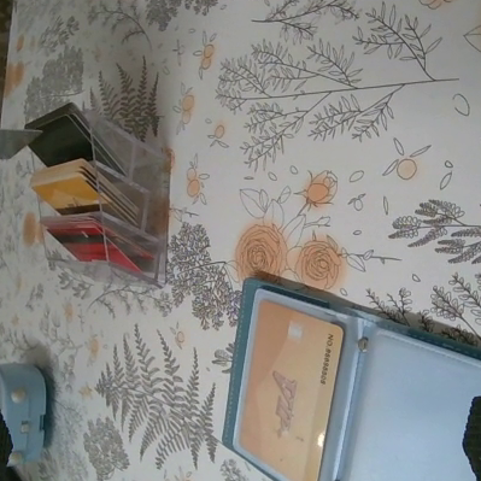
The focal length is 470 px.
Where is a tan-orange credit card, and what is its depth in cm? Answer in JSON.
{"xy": [297, 347], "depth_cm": 23.9}
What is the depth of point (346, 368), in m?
0.217
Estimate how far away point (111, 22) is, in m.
0.414
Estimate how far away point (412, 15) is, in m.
0.211
